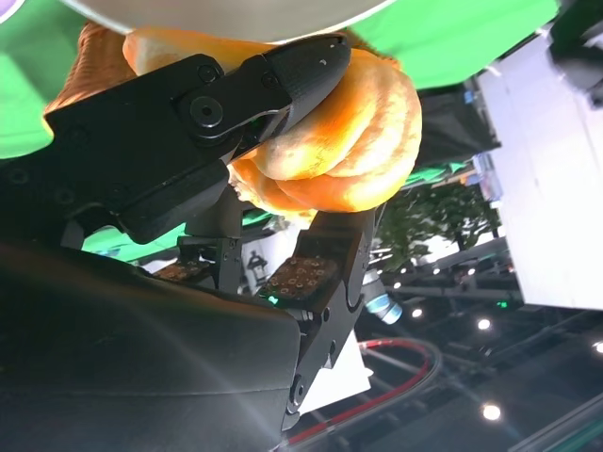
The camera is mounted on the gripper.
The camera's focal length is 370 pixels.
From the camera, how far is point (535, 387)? 407.6 cm.
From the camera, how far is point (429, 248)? 495.8 cm.
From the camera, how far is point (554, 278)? 254.2 cm.
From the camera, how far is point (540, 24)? 51.2 cm.
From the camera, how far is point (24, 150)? 43.0 cm.
